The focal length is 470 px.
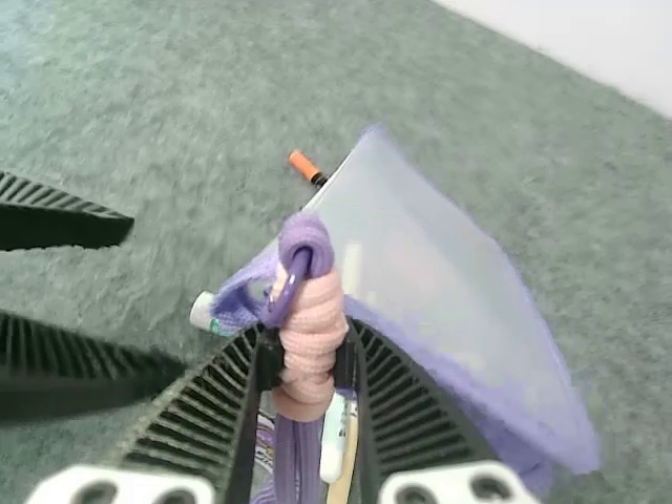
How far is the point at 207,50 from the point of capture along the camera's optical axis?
0.424 m

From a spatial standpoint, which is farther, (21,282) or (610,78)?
(610,78)

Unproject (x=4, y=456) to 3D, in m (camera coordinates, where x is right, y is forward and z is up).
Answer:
(-0.170, 0.233, -0.101)

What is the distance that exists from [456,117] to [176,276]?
0.267 metres

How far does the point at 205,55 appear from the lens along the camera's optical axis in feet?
1.376

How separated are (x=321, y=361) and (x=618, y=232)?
32.1cm

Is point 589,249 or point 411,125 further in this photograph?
point 411,125

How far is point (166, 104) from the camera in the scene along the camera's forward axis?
0.381m

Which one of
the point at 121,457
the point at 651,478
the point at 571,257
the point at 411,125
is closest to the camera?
the point at 121,457

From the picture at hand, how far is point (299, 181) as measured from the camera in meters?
0.353

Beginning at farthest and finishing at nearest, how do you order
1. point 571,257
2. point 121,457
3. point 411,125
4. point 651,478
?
point 411,125 → point 571,257 → point 651,478 → point 121,457

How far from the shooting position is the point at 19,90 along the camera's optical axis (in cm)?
37.1

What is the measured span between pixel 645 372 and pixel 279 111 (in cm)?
32.3

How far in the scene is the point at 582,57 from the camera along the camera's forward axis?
42.7 cm

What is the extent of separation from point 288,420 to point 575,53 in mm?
434

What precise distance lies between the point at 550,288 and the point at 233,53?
33.1 cm

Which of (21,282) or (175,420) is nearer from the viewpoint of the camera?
(175,420)

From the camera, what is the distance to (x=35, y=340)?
0.128 m

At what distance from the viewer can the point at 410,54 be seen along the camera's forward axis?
45.5 centimetres

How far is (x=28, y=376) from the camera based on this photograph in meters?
0.118

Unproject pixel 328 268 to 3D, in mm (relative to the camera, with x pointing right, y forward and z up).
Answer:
(-5, 116, -4)

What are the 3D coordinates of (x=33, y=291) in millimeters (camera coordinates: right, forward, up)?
(-187, 283, -23)

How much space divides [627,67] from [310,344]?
1.413 ft
